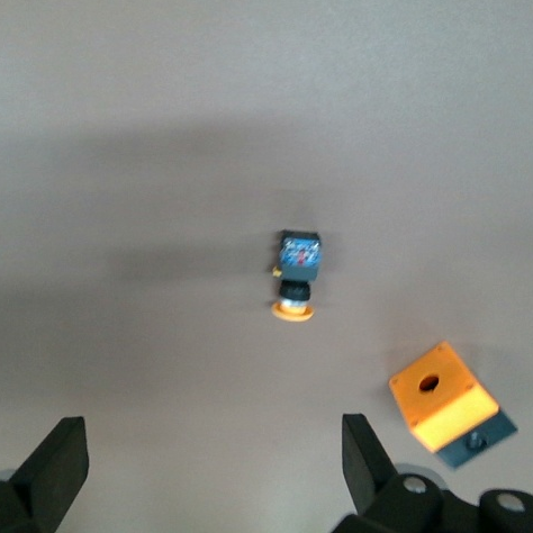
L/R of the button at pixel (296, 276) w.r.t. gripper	Right
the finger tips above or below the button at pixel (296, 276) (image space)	Below
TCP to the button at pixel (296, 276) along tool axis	23 cm
